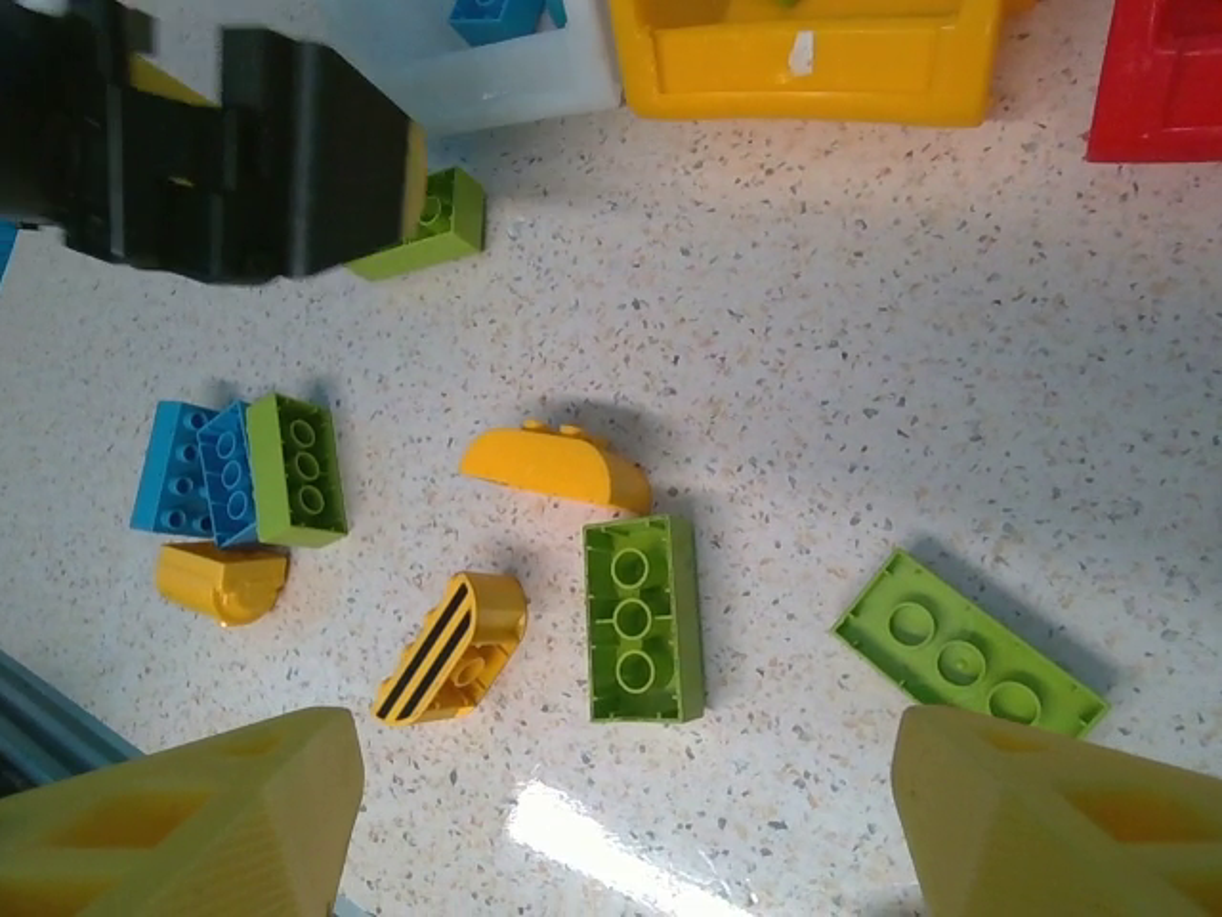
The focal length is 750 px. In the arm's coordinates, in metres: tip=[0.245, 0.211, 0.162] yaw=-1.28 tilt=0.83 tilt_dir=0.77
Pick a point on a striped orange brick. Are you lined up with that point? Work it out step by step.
Striped orange brick: pixel (453, 650)
Going straight down, the gripper lands at: (851, 691)
Offset right in the image ≈ -0.124 m
Offset up in the image ≈ 0.013 m
Image right, in the arm's axes = (cos(yaw), sin(yaw)) = (cos(-1.28), sin(-1.28)) = (0.287, -0.958)
Image up, in the arm's axes = (-sin(yaw), cos(yaw)) = (0.958, 0.287)
Move = offset right * image right + offset up * image up = -0.124 * (0.287, -0.958) + 0.013 * (0.958, 0.287) = (-0.023, 0.123) m
Goal = tip + move = (0.245, 0.211) + (-0.023, 0.123) = (0.222, 0.334) m
Length of the move = sqrt((-0.023)^2 + 0.123^2) = 0.125 m
Lined up (within 0.02 m)? 0.125 >= 0.02, so no
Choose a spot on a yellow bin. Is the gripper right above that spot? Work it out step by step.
Yellow bin: pixel (802, 88)
Going straight down, the gripper lands at: (851, 691)
Offset right in the image ≈ 0.009 m (measured parallel to the ground, though from here the point appears left of the landing spot)
Offset up in the image ≈ 0.182 m
Image right, in the arm's axes = (cos(yaw), sin(yaw)) = (cos(-1.28), sin(-1.28)) = (0.287, -0.958)
Image up, in the arm's axes = (-sin(yaw), cos(yaw)) = (0.958, 0.287)
Move = offset right * image right + offset up * image up = 0.009 * (0.287, -0.958) + 0.182 * (0.958, 0.287) = (0.177, 0.044) m
Goal = tip + move = (0.245, 0.211) + (0.177, 0.044) = (0.422, 0.255) m
Length of the move = sqrt(0.177^2 + 0.044^2) = 0.182 m
Lined up (within 0.02 m)? 0.182 >= 0.02, so no
